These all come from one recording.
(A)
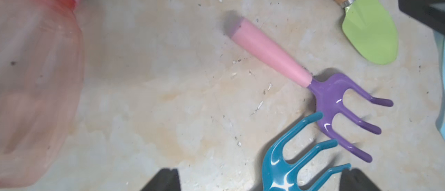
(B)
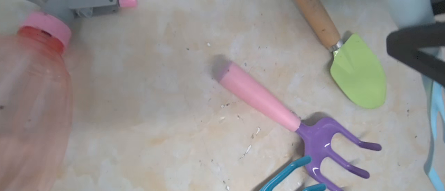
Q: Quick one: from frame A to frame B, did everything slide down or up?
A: down
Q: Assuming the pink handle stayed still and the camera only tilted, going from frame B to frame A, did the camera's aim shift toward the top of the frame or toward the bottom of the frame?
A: toward the bottom of the frame
